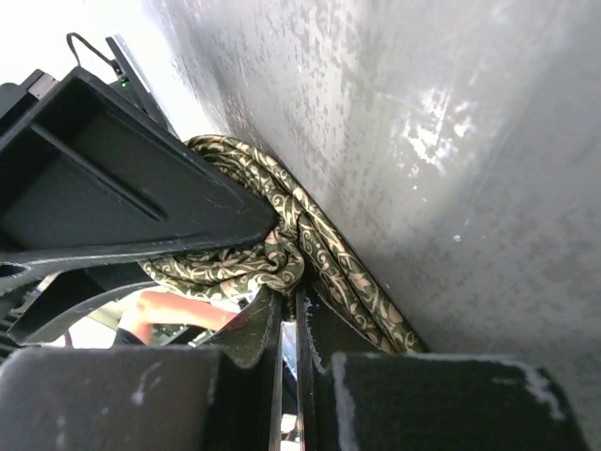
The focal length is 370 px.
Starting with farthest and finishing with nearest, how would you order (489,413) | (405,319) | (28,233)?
1. (28,233)
2. (405,319)
3. (489,413)

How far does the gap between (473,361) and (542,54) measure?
2.8 cm

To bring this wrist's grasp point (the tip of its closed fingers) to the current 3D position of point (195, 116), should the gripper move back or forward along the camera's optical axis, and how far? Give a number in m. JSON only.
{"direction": "forward", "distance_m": 0.071}

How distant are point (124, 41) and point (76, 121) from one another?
330 mm

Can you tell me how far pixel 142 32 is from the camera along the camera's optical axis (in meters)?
0.239

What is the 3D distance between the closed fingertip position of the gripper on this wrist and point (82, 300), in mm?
94

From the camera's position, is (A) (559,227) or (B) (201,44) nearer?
(A) (559,227)

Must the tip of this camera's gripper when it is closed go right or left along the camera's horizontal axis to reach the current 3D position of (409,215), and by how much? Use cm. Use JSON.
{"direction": "right", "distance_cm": 2.3}

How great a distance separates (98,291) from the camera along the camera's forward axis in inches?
6.36

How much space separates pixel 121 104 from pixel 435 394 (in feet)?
0.410

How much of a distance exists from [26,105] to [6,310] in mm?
96

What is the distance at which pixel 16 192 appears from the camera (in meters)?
0.116

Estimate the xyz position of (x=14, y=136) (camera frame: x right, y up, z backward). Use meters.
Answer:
(-0.085, 0.027, -0.109)

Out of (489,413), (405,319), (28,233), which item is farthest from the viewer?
(28,233)

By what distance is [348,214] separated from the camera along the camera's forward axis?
0.299ft

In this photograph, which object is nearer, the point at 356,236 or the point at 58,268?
the point at 356,236

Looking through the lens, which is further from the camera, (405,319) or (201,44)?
(201,44)

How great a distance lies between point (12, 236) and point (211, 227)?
0.200ft

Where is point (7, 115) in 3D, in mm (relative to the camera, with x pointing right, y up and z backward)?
(-92, 36, -115)

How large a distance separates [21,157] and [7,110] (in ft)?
0.054

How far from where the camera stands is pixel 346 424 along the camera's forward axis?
0.032 metres

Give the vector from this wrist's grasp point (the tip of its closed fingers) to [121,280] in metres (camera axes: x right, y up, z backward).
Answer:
(-0.075, -0.003, -0.012)

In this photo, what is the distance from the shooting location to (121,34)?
363 millimetres

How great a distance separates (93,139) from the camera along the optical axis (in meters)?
0.121

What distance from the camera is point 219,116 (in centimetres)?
16.3

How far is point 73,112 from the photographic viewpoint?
11.9 centimetres

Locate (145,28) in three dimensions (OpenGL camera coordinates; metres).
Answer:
(-0.093, 0.120, -0.218)
